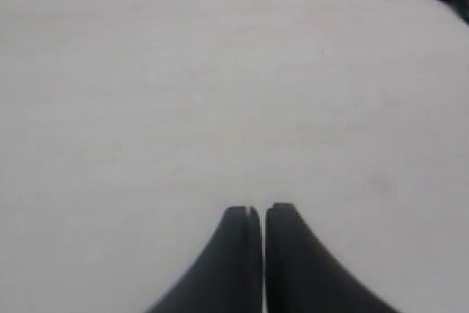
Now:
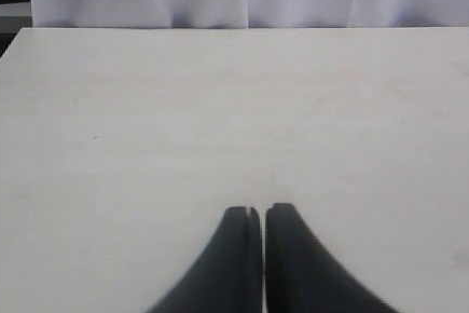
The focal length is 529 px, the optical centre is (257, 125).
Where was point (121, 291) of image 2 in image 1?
[28, 246]
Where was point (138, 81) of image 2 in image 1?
[39, 19]
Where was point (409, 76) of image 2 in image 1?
[327, 3]
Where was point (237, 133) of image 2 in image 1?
[151, 71]
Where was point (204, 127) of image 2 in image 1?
[114, 67]
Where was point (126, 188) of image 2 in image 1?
[30, 136]
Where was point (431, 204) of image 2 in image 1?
[348, 132]
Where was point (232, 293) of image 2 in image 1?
on the gripper
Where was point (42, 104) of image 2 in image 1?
out of view
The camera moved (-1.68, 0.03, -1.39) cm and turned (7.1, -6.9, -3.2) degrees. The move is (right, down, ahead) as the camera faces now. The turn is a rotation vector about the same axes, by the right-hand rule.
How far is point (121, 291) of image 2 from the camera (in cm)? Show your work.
Same point in image 1: (28, 246)
Lens distortion: small
With the camera's turn undone = (28, 246) rotated by (-7.1, 6.9, 3.2) degrees = (86, 299)
Parallax in x = 86 - 121 = -35 px
Pixels from centre = 86 - 257 = -171 px
Depth = (focal length * move right - pixels from centre * move ahead) / parallax = (529 * (-1.68) - (-171) * (-1.39)) / (-35) = (-888.72 - 237.69) / (-35) = -1126.41 / (-35) = 32.2 cm
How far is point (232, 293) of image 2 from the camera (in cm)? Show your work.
Same point in image 1: it moves with the camera, so can't triangulate
Estimated depth ≈ 7.9 cm
